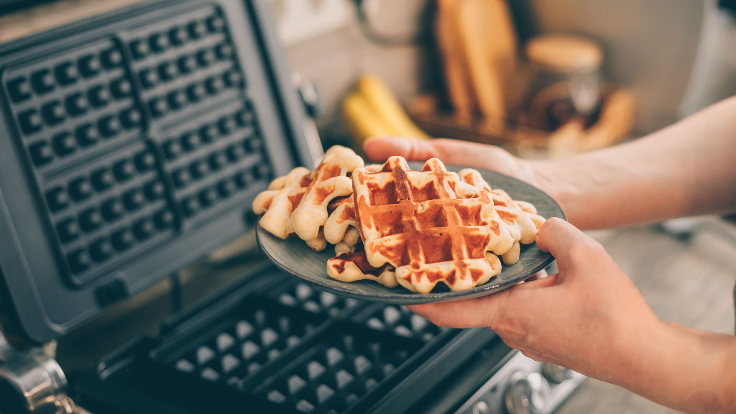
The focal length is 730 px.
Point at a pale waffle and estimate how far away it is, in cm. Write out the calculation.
Location: (426, 226)
Endpoints: (352, 180), (500, 269)
Size in pixels = √((500 − 352)² + (269 − 180)²) = 173 px
Actual size ≈ 12.9 cm
Distance from the camera = focal length × actual size / size in pixels = 730 × 12.9 / 173 = 54.4 cm
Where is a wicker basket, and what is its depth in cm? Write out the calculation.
Location: (526, 136)
Endpoints: (418, 125), (632, 127)
Size in pixels = √((632 − 418)² + (127 − 125)²) = 214 px
Actual size ≈ 28.5 cm
Distance from the camera = focal length × actual size / size in pixels = 730 × 28.5 / 214 = 97.2 cm
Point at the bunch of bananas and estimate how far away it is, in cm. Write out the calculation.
Location: (377, 112)
Endpoints: (347, 94), (427, 138)
Size in pixels = √((427 − 347)² + (138 − 94)²) = 91 px
Actual size ≈ 11.8 cm
Distance from the camera = focal length × actual size / size in pixels = 730 × 11.8 / 91 = 94.7 cm
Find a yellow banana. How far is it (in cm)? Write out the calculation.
Location: (388, 107)
Endpoints: (360, 77), (421, 138)
Size in pixels = √((421 − 360)² + (138 − 77)²) = 86 px
Actual size ≈ 11.2 cm
Distance from the camera = focal length × actual size / size in pixels = 730 × 11.2 / 86 = 95.1 cm
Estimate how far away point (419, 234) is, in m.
0.550
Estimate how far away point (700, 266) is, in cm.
84.1
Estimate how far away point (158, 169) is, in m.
0.661
